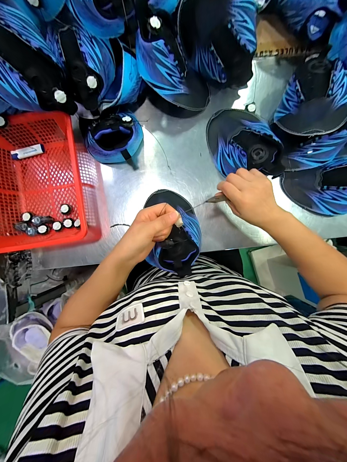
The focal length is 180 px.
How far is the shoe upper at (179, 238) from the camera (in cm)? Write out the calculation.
Endpoints: (174, 192), (178, 275)
Real size ≈ 19.3 cm
Size in pixels = √((178 - 174)² + (275 - 192)²) = 83 px
Depth = focal length · real size / size in pixels = 180 · 19.3 / 83 = 41.9 cm
